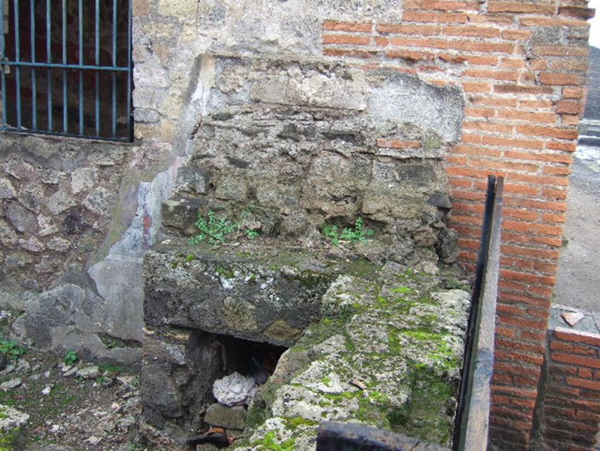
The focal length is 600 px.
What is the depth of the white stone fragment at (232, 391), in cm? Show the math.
Endpoints: (212, 386), (258, 386)
Physical span ~ 24.7 cm
Apparent span = 258 - 212 = 46 px
Depth = focal length * physical span / apparent span = 600 * 24.7 / 46 = 322.2 cm
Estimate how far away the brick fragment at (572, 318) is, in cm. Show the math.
Endpoints: (560, 316), (584, 316)
Physical span ~ 15.9 cm
Apparent span = 584 - 560 = 24 px
Depth = focal length * physical span / apparent span = 600 * 15.9 / 24 = 397.5 cm
